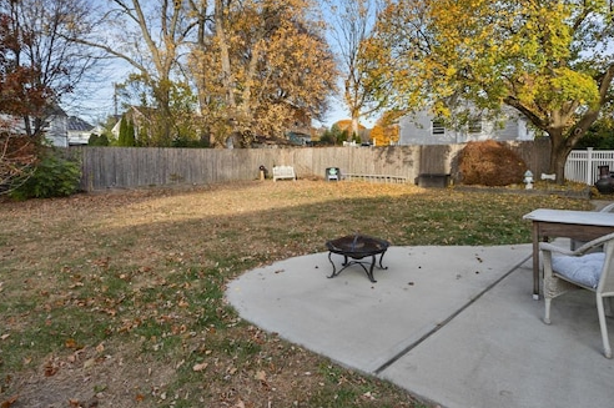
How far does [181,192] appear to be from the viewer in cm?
1399

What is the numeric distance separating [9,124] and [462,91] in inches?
499

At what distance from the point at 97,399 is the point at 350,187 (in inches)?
506

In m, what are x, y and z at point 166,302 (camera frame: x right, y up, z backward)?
(-1.38, -0.97, -3.92)

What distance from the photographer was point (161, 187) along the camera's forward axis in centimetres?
1547

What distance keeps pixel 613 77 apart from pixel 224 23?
1595cm

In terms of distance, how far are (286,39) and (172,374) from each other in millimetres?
17383

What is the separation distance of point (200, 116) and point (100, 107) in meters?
4.20

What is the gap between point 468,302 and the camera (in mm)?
3510

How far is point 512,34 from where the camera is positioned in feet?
34.5

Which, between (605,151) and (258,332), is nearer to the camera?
(258,332)

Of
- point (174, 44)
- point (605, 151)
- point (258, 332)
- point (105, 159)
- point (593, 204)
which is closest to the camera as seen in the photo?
point (258, 332)

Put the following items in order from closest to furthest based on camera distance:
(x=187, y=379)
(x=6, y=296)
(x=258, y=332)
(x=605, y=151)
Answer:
(x=187, y=379) → (x=258, y=332) → (x=6, y=296) → (x=605, y=151)

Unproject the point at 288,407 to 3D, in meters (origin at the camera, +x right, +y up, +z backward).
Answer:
(-0.10, -1.17, -2.27)

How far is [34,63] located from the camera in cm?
1230

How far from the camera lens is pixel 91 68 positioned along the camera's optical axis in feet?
48.0

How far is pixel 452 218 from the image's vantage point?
7493 millimetres

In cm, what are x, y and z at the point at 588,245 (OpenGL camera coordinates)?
(206, -30, -267)

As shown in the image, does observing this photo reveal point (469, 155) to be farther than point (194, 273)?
Yes

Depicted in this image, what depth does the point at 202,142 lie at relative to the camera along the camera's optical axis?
1982cm

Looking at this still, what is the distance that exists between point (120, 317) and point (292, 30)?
664 inches

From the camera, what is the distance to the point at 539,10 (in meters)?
9.42
